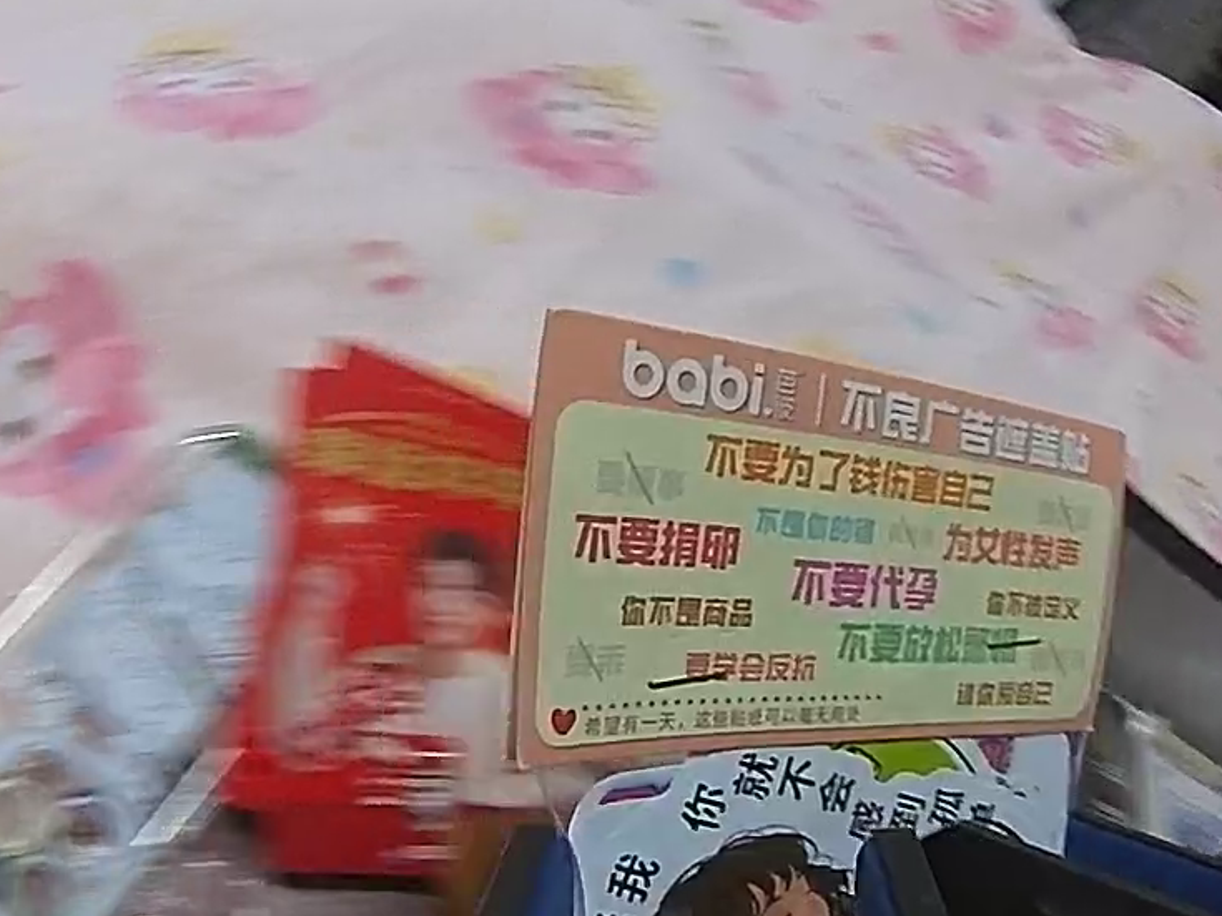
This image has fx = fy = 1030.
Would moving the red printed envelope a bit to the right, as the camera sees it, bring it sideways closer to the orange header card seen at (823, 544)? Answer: yes
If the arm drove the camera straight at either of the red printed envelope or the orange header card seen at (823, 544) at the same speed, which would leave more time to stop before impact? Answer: the red printed envelope
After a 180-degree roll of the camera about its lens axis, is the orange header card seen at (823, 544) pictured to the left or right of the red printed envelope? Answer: left
